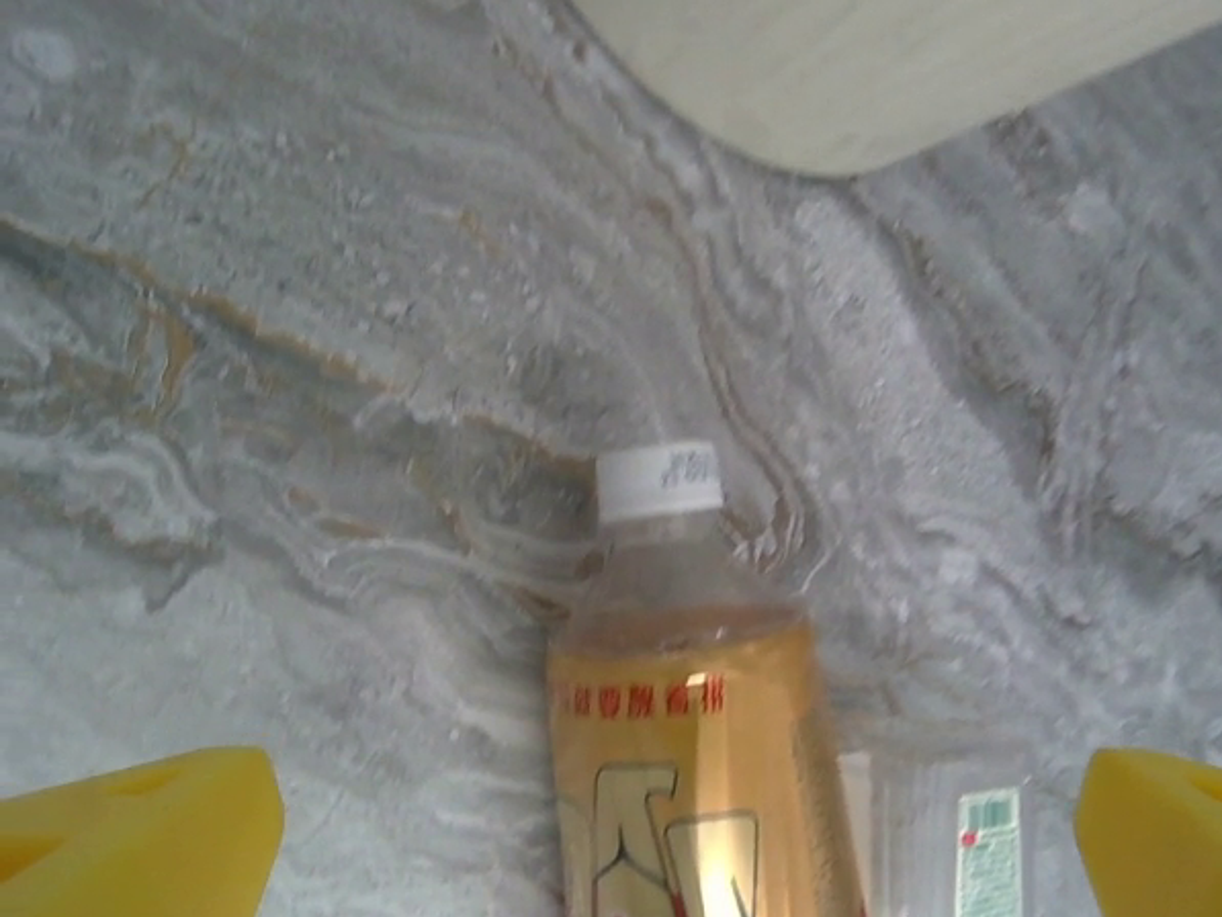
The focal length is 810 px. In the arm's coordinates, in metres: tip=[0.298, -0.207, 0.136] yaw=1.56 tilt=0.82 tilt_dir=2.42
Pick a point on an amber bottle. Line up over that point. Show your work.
Amber bottle: pixel (696, 801)
Spot straight below the gripper: (387, 699)
Error right in the image ≈ 0.047 m
Error up in the image ≈ -0.018 m
Image right, in the arm's axes = (cos(yaw), sin(yaw)) = (cos(1.56), sin(1.56)) = (0.011, 1.000)
Image up, in the arm's axes = (-sin(yaw), cos(yaw)) = (-1.000, 0.011)
Move = error right × image right + error up × image up = 0.047 × (0.011, 1.000) + (-0.018) × (-1.000, 0.011) = (0.019, 0.047) m
Goal = tip + move = (0.298, -0.207) + (0.019, 0.047) = (0.317, -0.160) m
Distance to move = √(0.019² + 0.047²) = 0.051 m
Already lined up (within 0.02 m)? 0.051 ≥ 0.02, so no
